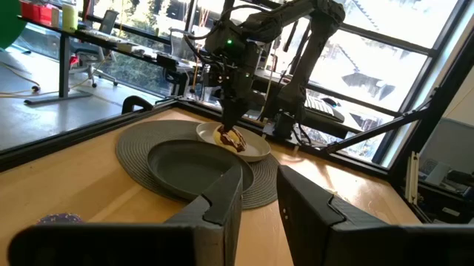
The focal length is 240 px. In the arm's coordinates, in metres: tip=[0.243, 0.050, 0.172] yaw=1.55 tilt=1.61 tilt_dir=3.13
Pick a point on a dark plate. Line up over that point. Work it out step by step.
Dark plate: pixel (188, 162)
Going straight down, the gripper lands: below the picture
Gap right in the picture ≈ -0.064 m
Gap up in the picture ≈ 0.331 m
Picture right, in the arm's axes = (cos(yaw), sin(yaw)) = (cos(1.55), sin(1.55)) = (0.021, 1.000)
Picture up, in the arm's axes = (-sin(yaw), cos(yaw)) = (-1.000, 0.021)
Move = gap right × picture right + gap up × picture up = -0.064 × (0.021, 1.000) + 0.331 × (-1.000, 0.021) = (-0.332, -0.057) m
New position = tip + move = (0.243, 0.050) + (-0.332, -0.057) = (-0.089, -0.007) m
Distance to move = √((-0.332)² + (-0.057)²) = 0.337 m
Lined up already (within 0.02 m)? 0.337 ≥ 0.02, so no
